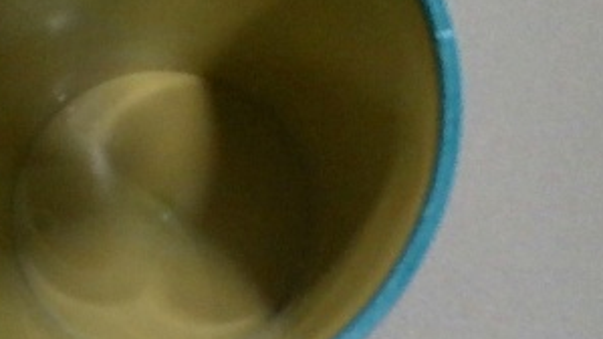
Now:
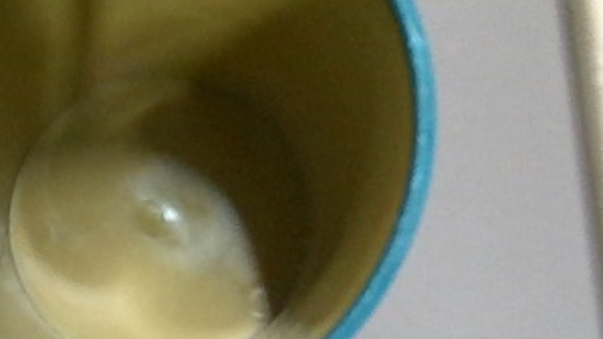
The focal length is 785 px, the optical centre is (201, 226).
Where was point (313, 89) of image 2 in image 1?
moved
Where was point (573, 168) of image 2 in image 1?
out of view
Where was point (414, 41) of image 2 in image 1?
moved
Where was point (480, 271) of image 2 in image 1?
out of view
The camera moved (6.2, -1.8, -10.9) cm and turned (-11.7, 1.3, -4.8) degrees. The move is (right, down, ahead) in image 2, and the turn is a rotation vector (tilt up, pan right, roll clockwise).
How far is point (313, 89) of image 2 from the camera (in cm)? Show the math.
In image 1: it moved, so can't triangulate
Depth by eye: about 15.0 cm
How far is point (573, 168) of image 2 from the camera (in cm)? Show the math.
In image 1: out of view, so can't triangulate
Depth by eye: about 30.5 cm
